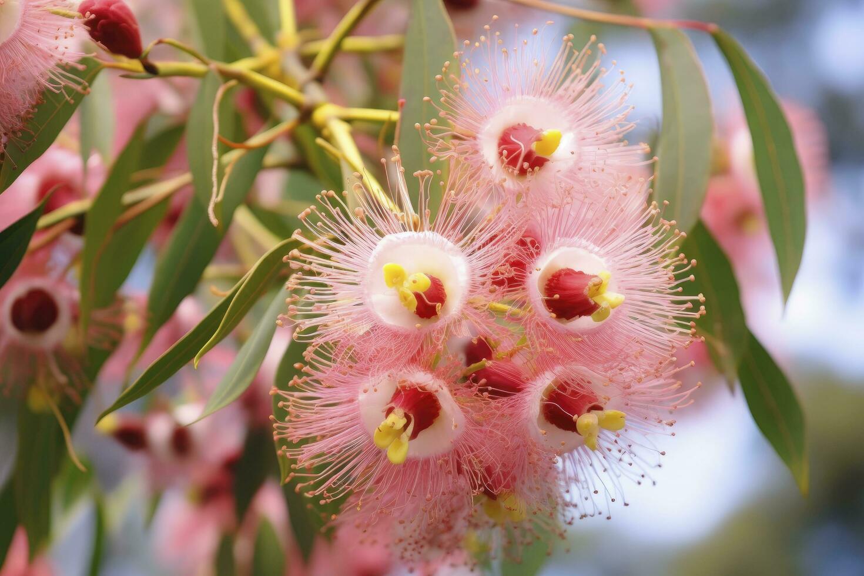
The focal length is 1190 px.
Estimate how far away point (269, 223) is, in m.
0.28
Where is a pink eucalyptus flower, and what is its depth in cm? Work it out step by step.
Position in the image: (397, 267)
Opposite edges: (288, 307), (518, 225)
Size in the image = √((518 - 288)² + (307 - 225)²) = 244 px
Physical size ≈ 3.6 cm
Depth = focal length × physical size / size in the image = 1190 × 3.6 / 244 = 17.6 cm
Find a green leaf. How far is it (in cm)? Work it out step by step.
Position in the image: (772, 159)
Opposite edges: (725, 32), (787, 299)
Size in the image = √((787 - 725)² + (299 - 32)²) = 274 px
Physical size ≈ 5.3 cm
Depth = focal length × physical size / size in the image = 1190 × 5.3 / 274 = 23.0 cm
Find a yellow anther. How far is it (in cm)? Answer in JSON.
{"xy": [604, 297], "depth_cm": 17.5}
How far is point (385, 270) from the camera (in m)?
0.17
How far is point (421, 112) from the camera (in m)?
0.19
